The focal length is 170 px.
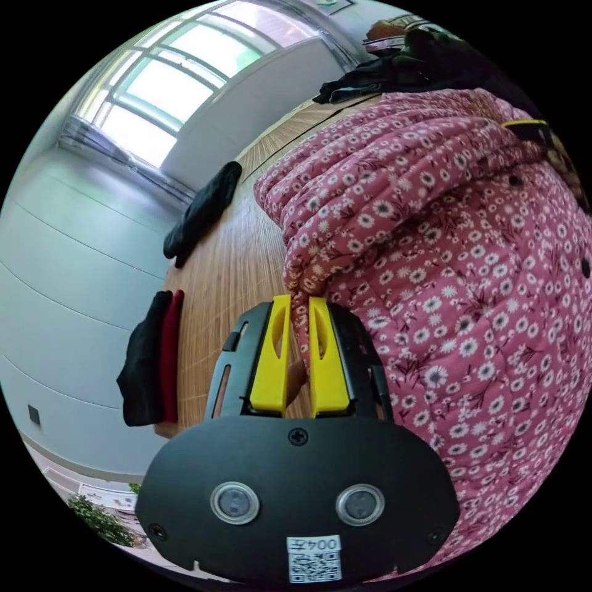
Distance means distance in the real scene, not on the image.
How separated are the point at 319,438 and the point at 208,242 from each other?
2.155 ft

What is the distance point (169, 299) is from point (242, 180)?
21.73 inches

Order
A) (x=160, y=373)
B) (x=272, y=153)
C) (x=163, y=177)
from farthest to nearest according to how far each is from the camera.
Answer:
1. (x=163, y=177)
2. (x=272, y=153)
3. (x=160, y=373)

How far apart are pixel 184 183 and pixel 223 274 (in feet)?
7.461

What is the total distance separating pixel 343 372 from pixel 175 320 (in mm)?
593

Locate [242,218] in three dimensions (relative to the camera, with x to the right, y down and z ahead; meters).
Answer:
(-0.149, -0.226, 0.427)

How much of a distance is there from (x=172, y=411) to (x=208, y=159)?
94.15 inches

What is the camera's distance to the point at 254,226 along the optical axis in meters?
0.365

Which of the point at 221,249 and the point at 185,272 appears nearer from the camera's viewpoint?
the point at 221,249

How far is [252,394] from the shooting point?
64 millimetres

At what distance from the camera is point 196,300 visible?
0.445m

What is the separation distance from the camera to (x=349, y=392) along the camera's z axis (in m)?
0.065

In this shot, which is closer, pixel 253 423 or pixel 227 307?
pixel 253 423

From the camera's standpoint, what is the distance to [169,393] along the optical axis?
350 millimetres

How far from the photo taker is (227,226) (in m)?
0.482

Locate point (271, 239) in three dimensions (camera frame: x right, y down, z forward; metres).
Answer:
(-0.048, -0.114, 0.303)

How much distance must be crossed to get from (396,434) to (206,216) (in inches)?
29.92

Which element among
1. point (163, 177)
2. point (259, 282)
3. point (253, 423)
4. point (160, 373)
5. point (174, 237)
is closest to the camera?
point (253, 423)

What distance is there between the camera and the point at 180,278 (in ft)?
2.131

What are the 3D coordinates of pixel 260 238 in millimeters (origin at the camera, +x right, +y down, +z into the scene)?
(-73, -125, 327)

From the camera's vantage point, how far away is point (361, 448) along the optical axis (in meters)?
0.041

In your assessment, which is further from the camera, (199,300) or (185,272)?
(185,272)

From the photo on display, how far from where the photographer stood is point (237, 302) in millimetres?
303
